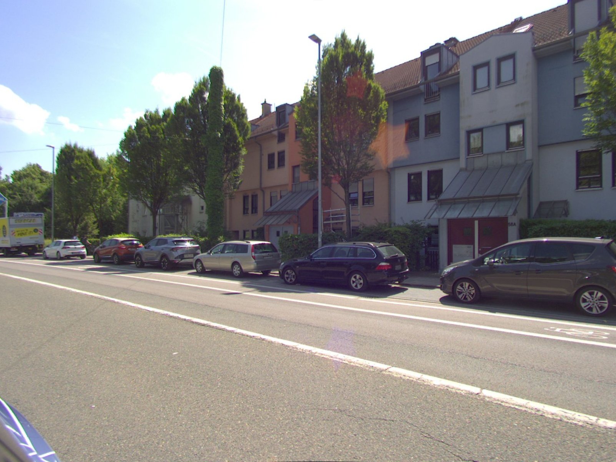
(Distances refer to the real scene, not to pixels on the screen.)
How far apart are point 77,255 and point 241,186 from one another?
12883 millimetres

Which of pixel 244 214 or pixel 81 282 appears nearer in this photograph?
pixel 81 282

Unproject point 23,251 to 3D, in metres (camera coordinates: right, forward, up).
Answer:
(-25.29, 35.10, -1.75)

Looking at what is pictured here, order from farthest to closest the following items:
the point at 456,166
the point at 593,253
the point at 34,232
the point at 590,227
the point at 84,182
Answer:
the point at 84,182, the point at 34,232, the point at 456,166, the point at 590,227, the point at 593,253

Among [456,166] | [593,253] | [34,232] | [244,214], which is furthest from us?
[34,232]

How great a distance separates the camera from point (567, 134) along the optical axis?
47.4 feet

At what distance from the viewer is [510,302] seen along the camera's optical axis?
937 cm

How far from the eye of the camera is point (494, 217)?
13.9 meters

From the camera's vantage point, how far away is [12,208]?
201 feet

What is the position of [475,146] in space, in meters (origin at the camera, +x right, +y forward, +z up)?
(7.32, 16.53, 3.61)

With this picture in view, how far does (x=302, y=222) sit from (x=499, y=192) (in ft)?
36.2

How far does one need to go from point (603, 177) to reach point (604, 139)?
2964mm

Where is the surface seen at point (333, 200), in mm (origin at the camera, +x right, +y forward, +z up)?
(1621, 23575, 1833)

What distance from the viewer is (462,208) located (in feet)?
46.6

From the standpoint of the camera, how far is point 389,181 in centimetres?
2051

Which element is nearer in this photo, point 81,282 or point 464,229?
point 81,282

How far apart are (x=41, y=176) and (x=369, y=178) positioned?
273 ft

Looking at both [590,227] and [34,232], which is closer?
[590,227]

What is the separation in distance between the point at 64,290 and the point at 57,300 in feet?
6.01

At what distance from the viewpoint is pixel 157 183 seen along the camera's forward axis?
95.0ft

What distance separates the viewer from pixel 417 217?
19.4 metres

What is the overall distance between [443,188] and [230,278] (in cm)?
1076

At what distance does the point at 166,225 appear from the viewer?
40789mm
